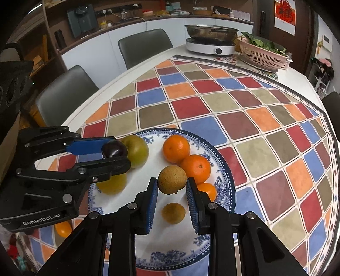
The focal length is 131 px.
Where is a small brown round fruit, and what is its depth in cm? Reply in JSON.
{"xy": [172, 180], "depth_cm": 10.7}
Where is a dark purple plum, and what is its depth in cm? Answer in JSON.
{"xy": [115, 149], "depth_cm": 11.8}
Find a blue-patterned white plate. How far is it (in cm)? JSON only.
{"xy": [169, 250], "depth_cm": 12.3}
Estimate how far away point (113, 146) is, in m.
0.119
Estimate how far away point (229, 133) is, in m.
0.222
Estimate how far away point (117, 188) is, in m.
0.157
